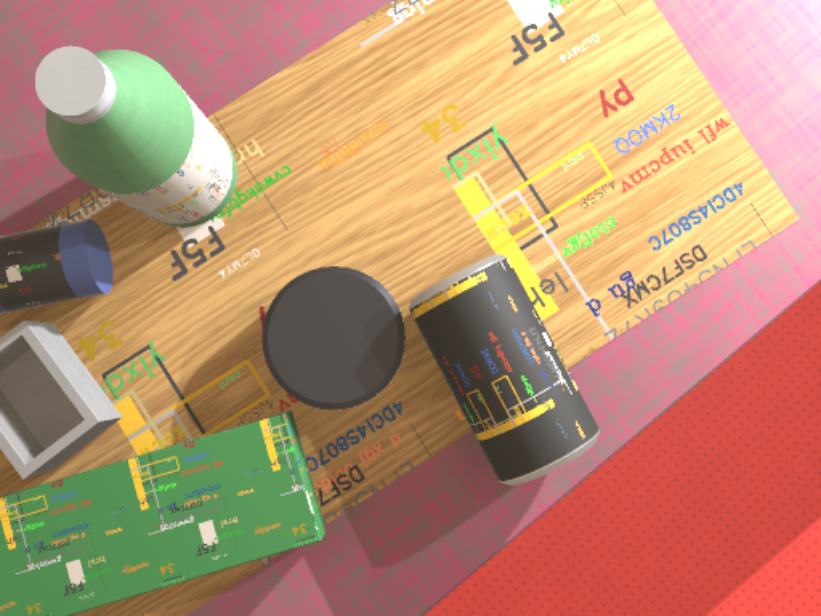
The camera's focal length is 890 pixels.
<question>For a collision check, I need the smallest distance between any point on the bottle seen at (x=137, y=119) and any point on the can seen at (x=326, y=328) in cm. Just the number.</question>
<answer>6.7</answer>
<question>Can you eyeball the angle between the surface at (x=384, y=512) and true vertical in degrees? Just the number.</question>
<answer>90</answer>
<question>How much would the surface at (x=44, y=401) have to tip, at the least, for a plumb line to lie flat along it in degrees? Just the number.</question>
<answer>90</answer>
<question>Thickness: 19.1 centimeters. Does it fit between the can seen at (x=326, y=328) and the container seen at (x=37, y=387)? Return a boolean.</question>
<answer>false</answer>
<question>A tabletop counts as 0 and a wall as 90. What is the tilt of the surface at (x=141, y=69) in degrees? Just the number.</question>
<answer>61</answer>
